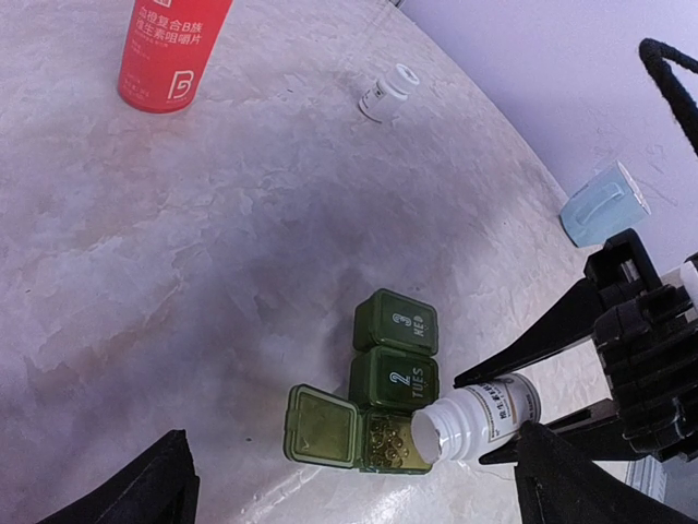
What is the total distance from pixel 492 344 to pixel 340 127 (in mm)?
199

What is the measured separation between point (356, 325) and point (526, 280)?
211mm

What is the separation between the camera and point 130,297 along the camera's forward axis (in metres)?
0.147

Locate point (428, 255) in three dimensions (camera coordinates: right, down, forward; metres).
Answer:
(0.055, -0.005, 0.267)

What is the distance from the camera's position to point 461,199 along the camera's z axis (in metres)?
0.334

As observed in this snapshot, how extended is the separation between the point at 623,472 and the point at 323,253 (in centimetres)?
37.9

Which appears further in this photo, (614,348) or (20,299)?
(20,299)

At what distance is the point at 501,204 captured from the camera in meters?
0.376

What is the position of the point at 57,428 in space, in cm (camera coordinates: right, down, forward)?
(-11.0, 6.2, 10.6)

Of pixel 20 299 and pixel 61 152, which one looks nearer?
pixel 20 299

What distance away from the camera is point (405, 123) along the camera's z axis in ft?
1.141

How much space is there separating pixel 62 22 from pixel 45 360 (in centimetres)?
24.5

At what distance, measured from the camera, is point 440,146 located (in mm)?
364

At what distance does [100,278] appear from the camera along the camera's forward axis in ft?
0.469

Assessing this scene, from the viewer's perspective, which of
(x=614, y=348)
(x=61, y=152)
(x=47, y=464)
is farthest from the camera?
(x=61, y=152)

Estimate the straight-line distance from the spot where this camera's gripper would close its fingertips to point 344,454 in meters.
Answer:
0.051

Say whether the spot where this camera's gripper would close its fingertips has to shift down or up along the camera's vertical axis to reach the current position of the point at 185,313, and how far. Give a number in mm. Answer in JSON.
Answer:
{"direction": "up", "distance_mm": 28}

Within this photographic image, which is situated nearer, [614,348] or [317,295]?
[614,348]

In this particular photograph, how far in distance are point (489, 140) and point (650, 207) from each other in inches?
14.08

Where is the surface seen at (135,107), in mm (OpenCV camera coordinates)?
(-127, -92, 191)

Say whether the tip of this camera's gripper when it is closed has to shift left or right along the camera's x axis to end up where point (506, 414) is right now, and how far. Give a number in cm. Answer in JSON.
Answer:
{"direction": "right", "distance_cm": 6.5}

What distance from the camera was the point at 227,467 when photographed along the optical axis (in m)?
0.135

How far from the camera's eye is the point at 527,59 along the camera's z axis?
1.826 ft

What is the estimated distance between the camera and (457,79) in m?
0.516

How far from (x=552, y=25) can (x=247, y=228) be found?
626 millimetres

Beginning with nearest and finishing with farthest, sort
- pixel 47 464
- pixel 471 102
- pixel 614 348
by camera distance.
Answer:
1. pixel 614 348
2. pixel 47 464
3. pixel 471 102

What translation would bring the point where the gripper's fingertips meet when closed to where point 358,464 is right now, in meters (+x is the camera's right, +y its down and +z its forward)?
(0.002, 0.032, 0.050)
